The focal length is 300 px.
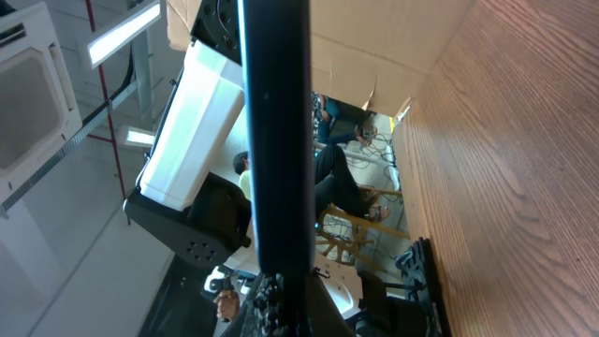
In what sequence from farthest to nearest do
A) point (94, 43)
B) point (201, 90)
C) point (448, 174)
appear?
point (94, 43) > point (448, 174) > point (201, 90)

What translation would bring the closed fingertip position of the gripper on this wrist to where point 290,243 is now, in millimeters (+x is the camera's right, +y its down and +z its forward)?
(-1, -16, -19)

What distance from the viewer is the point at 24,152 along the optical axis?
2.42m

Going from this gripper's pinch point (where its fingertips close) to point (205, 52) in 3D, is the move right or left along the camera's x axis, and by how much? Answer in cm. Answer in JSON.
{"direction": "left", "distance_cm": 6.5}

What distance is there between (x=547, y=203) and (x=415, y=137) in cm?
38.0

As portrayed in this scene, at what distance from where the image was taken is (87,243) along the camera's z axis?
4317 mm

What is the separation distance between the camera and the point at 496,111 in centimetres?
47.6

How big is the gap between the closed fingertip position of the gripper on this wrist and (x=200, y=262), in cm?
27.4

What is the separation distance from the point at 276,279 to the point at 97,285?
17.347 feet

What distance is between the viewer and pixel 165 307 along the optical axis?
471.4cm

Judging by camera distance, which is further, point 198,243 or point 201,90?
point 198,243

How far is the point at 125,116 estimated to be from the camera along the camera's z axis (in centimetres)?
422.8

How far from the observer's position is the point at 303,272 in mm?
77

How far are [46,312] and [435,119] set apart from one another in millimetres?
5024

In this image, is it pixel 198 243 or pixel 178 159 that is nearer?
pixel 178 159

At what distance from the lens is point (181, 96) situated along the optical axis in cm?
24.4

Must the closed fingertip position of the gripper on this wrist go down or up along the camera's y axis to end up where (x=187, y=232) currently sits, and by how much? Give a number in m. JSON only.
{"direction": "down", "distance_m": 0.033}

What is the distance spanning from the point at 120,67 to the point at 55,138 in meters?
1.53

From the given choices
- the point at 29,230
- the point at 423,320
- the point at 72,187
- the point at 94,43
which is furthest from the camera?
the point at 72,187

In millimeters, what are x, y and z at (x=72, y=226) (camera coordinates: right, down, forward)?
(-2944, 776, 3951)

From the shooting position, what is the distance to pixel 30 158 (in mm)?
2490

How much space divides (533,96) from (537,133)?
0.06 m

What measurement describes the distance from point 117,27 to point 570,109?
3238 millimetres

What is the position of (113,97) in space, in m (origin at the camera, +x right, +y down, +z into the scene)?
(-2.268, -0.858, 3.738)

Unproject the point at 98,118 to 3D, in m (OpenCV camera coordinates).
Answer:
(-2.334, -0.573, 3.553)

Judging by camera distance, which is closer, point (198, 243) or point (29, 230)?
point (198, 243)

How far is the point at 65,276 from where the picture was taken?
13.243 ft
